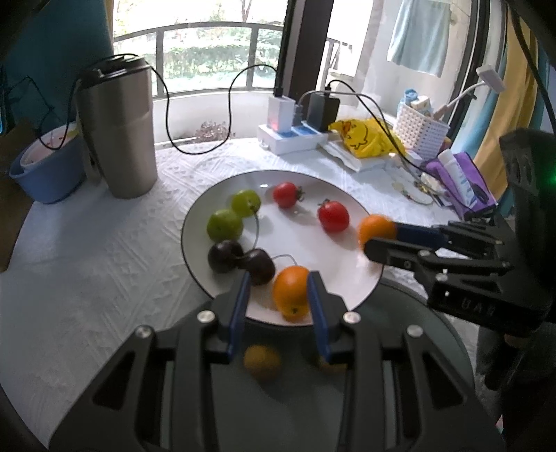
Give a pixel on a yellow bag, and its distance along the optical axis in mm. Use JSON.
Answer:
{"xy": [365, 143], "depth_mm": 300}

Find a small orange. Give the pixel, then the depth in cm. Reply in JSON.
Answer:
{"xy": [290, 294], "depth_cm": 13.4}

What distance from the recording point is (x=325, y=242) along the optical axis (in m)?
0.20

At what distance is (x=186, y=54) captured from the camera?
1163 mm

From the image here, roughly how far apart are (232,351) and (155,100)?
184.5cm

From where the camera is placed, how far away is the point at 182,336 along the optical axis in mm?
65

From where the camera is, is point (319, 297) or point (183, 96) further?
point (183, 96)

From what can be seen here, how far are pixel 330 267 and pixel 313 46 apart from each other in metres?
0.40

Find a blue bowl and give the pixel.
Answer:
[45, 170]

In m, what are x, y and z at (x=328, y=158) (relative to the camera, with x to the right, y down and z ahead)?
(0.088, -0.112, 0.339)

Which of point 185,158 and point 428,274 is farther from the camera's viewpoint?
point 185,158

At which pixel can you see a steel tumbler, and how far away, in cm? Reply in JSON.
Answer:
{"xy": [118, 132], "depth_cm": 15.8}

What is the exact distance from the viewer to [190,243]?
0.16m

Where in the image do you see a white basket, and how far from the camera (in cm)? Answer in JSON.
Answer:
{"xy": [422, 136], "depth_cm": 32.6}

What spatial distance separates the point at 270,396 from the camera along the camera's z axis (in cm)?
10.9

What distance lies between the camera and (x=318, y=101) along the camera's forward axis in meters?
0.32

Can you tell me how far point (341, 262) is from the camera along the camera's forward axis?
0.19 metres

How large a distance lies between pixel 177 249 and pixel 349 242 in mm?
166

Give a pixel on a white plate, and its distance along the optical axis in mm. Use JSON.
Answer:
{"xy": [306, 250], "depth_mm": 195}

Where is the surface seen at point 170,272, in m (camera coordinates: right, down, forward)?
(-0.091, 0.042, 0.166)

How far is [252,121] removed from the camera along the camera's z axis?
1.70 m

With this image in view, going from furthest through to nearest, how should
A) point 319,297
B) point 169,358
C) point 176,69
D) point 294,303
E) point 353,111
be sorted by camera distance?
point 353,111
point 176,69
point 294,303
point 319,297
point 169,358

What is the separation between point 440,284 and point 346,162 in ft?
0.87
